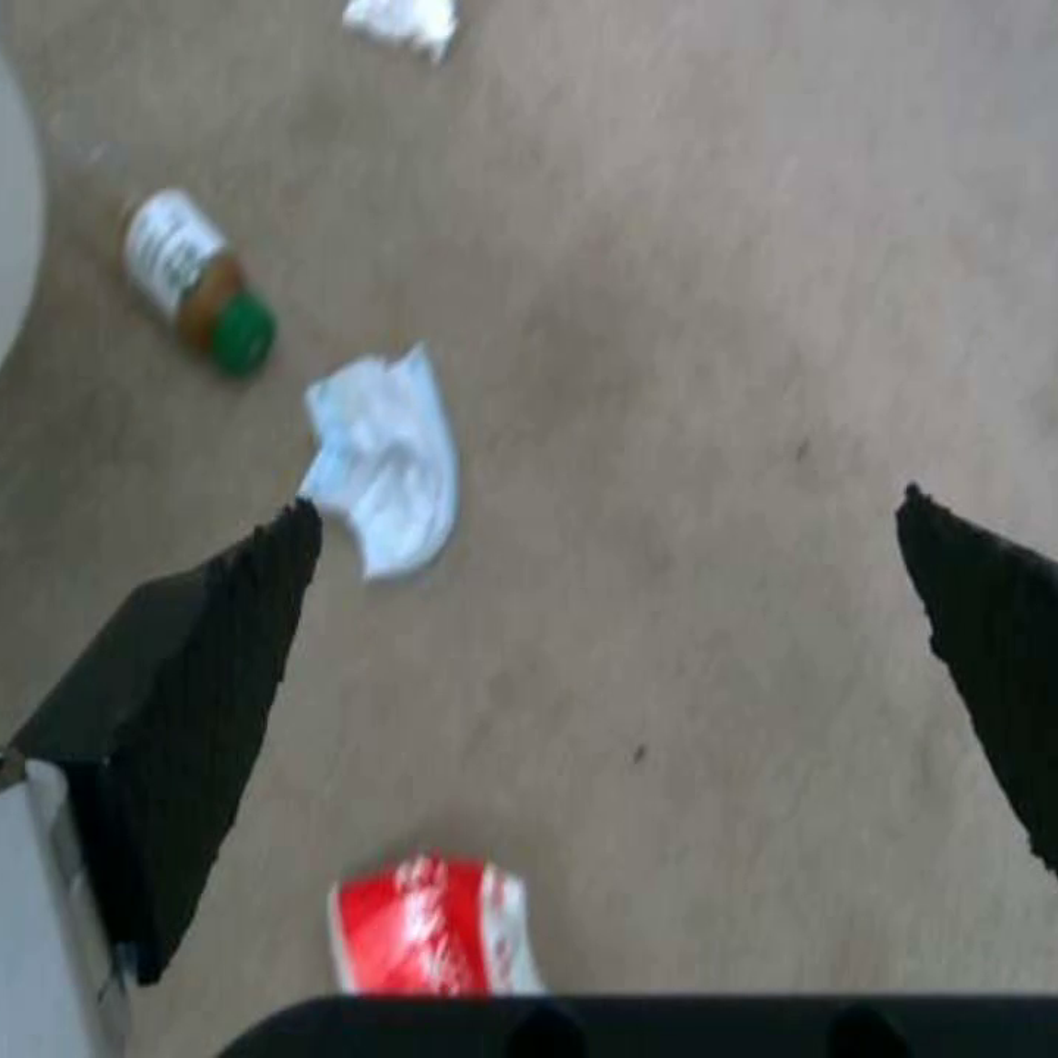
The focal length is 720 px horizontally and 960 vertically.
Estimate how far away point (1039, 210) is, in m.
0.741
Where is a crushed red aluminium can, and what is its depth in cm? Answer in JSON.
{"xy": [429, 927], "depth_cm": 38.9}
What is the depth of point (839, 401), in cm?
59.9
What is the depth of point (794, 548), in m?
0.547
